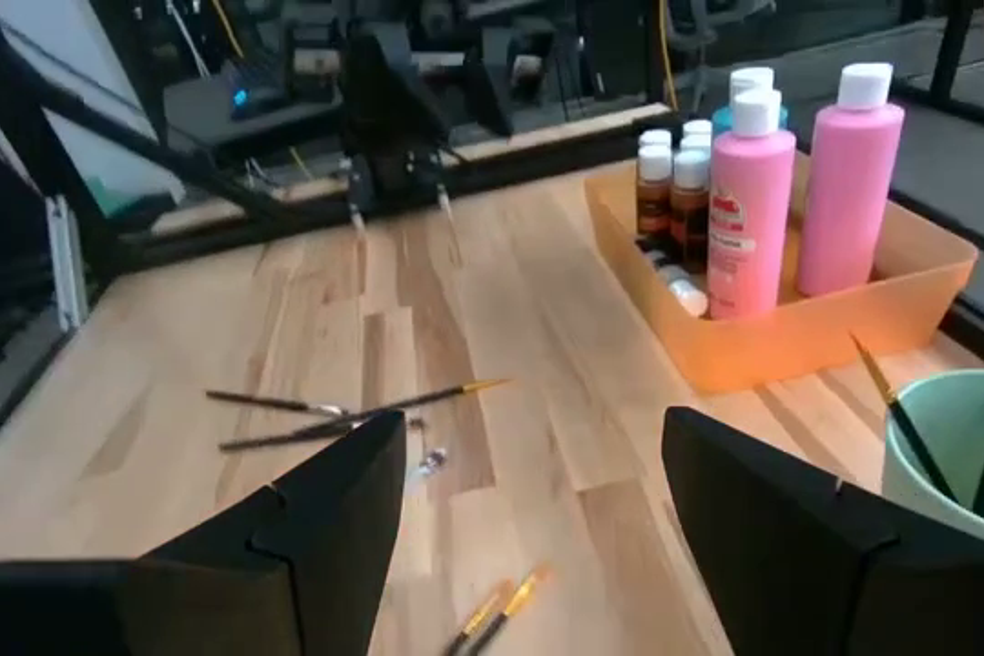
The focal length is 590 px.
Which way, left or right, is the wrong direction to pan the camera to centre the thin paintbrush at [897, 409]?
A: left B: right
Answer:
A
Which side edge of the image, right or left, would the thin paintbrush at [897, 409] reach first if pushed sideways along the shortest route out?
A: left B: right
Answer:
B
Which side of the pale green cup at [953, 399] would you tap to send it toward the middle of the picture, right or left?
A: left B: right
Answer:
B
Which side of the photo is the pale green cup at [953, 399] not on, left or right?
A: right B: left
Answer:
B
